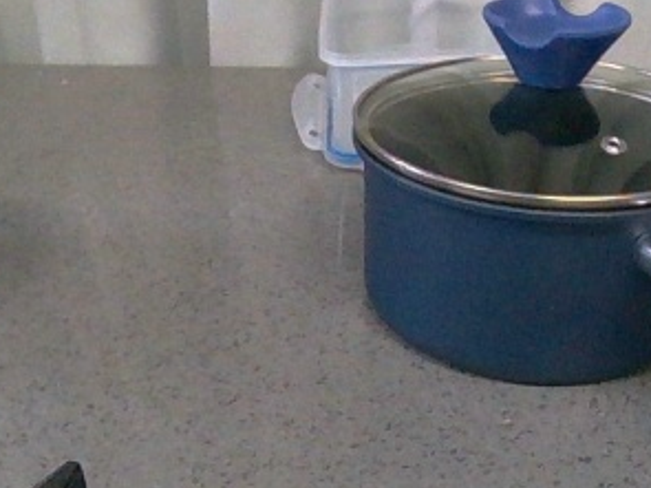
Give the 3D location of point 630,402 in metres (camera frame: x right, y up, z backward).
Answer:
(0.124, -0.065, -0.349)

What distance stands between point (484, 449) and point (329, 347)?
90mm

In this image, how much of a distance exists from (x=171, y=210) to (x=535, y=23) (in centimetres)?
24.0

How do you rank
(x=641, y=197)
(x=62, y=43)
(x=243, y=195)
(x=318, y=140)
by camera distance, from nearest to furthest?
1. (x=641, y=197)
2. (x=243, y=195)
3. (x=318, y=140)
4. (x=62, y=43)

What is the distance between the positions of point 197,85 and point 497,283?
1.422 ft

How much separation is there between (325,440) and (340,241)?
0.16 metres

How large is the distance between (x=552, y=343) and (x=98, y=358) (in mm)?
193

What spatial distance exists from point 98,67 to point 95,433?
48.8 centimetres

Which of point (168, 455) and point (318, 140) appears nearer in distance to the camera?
point (168, 455)

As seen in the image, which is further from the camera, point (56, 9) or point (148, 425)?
point (56, 9)

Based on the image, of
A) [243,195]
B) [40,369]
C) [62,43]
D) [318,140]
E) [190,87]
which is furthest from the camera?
[62,43]

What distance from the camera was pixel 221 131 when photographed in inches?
24.60

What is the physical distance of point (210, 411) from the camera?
35.0cm

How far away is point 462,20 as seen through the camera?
725mm

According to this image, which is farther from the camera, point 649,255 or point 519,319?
point 519,319

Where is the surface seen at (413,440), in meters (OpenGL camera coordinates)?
(0.034, -0.075, -0.332)

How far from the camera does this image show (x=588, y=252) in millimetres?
321

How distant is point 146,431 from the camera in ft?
1.12

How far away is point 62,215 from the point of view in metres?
0.51

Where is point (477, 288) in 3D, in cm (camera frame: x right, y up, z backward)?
(6.0, -1.7, -34.2)

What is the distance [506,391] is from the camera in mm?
357

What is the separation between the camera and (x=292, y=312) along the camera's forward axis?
414mm

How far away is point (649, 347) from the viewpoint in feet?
1.16
